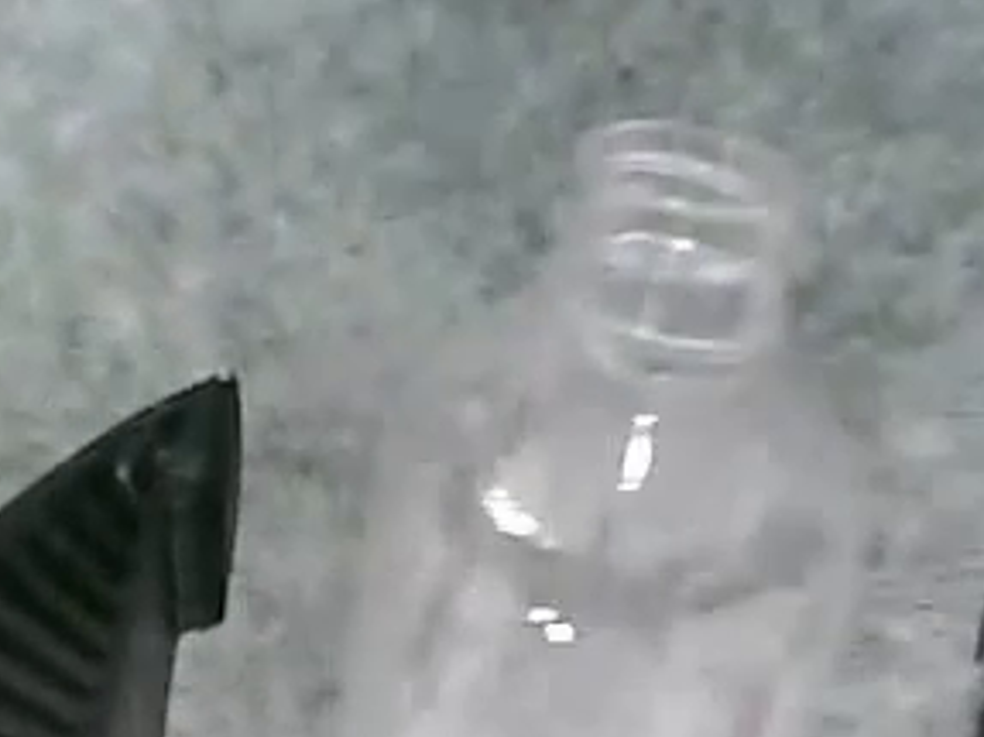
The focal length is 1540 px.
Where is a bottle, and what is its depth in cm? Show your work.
Pixel: (615, 515)
Edge pixels: (367, 547), (845, 622)
Size in pixels = sqrt((845 - 367)^2 + (622 - 547)^2) = 484 px
Real size ≈ 5.1 cm
Distance = focal length * real size / size in pixels = 1540 * 5.1 / 484 = 16.2 cm
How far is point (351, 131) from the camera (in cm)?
14.1
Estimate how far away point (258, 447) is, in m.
0.155
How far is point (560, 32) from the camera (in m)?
0.136
